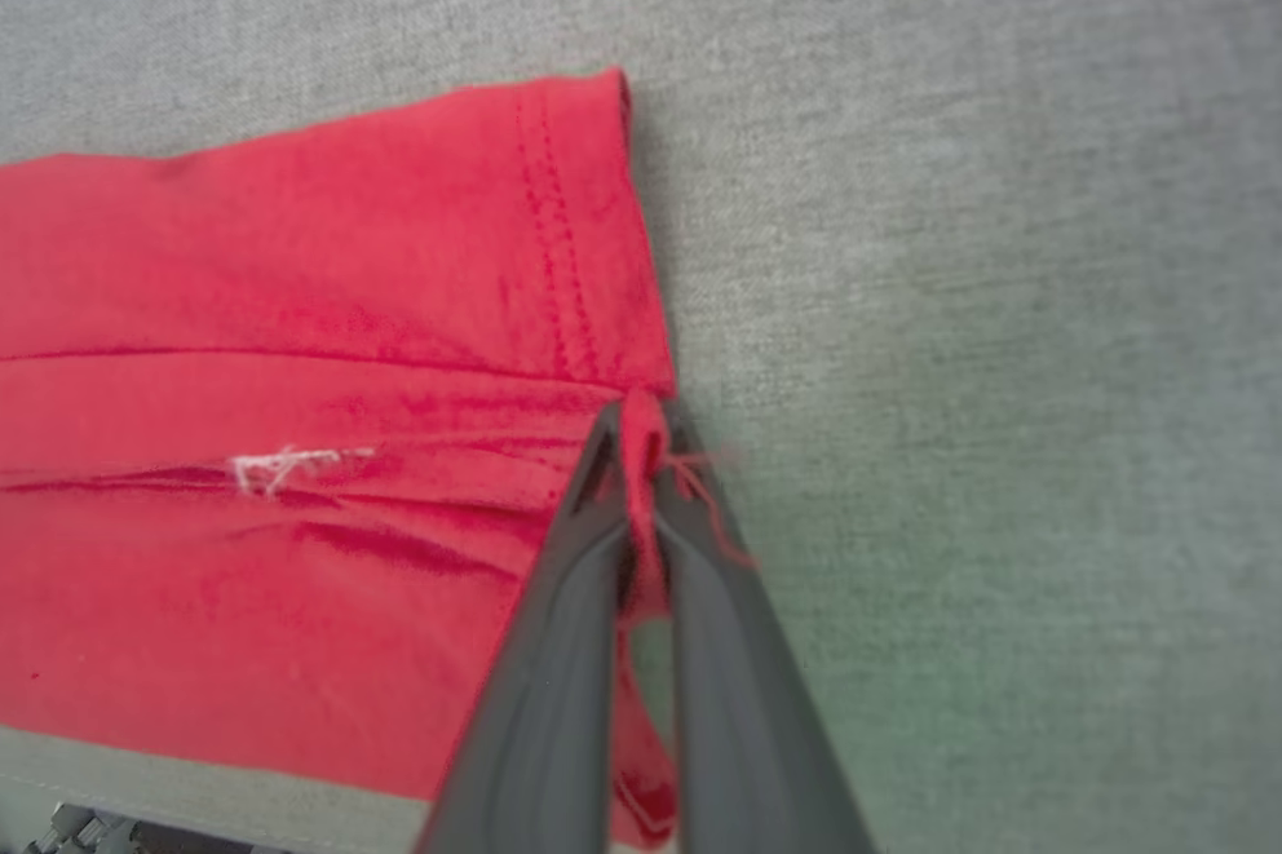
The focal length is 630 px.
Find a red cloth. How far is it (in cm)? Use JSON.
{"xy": [348, 293], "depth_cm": 11.2}
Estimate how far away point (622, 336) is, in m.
0.102
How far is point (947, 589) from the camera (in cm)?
9.5
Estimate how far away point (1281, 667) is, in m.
0.083
